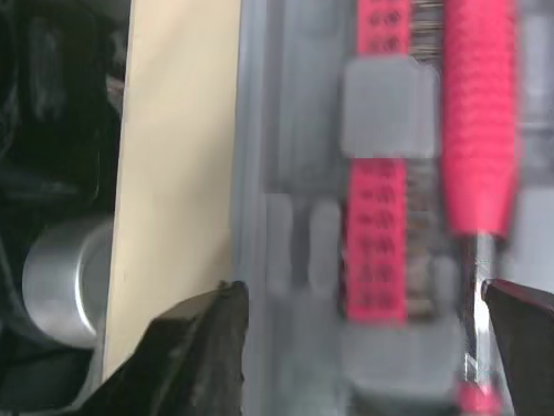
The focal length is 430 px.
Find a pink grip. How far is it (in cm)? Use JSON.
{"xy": [481, 146], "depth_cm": 12.1}
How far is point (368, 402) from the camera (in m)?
0.131
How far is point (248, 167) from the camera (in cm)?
13.5
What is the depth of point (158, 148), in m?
0.154
